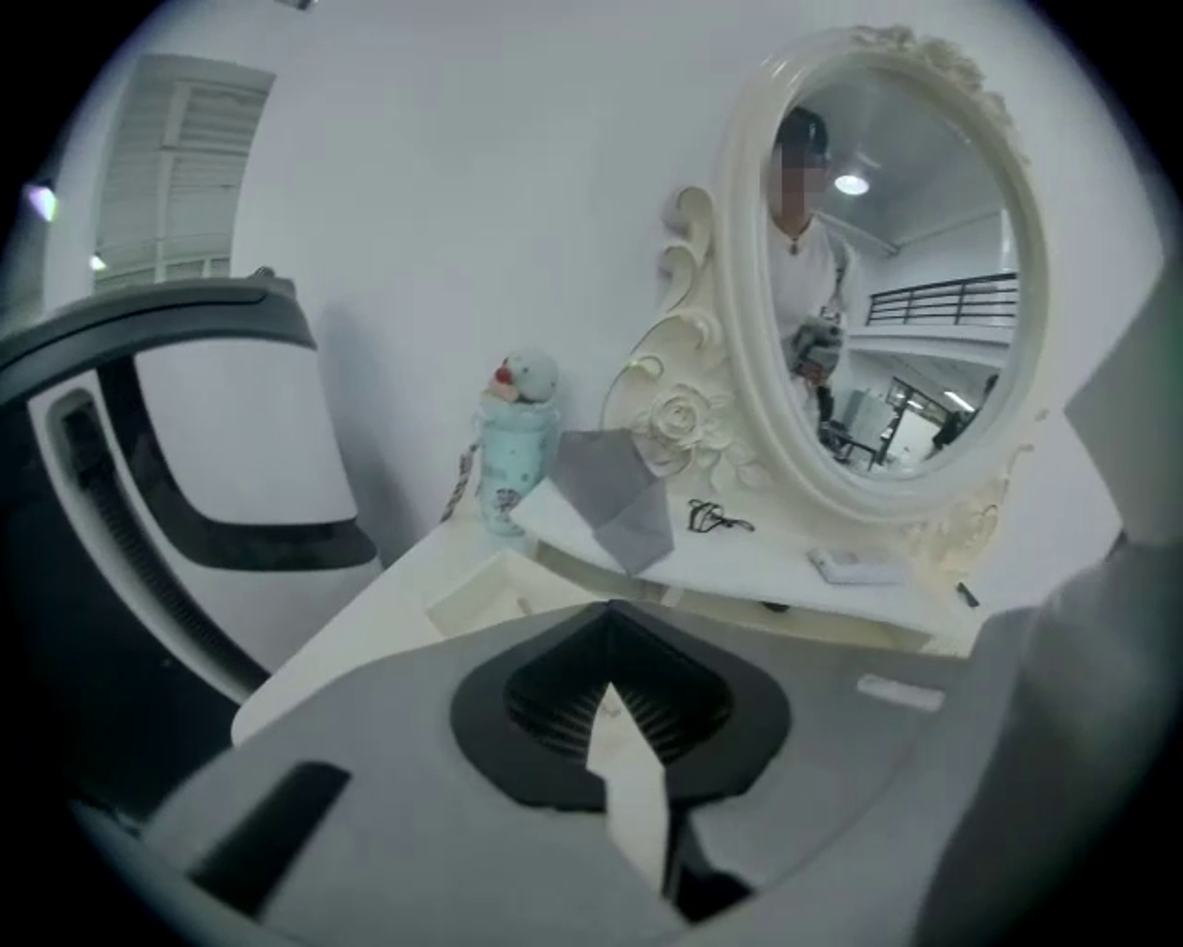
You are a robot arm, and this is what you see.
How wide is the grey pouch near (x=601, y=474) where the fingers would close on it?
approx. 3.2 inches
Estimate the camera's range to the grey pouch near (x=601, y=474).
approx. 11.3 inches
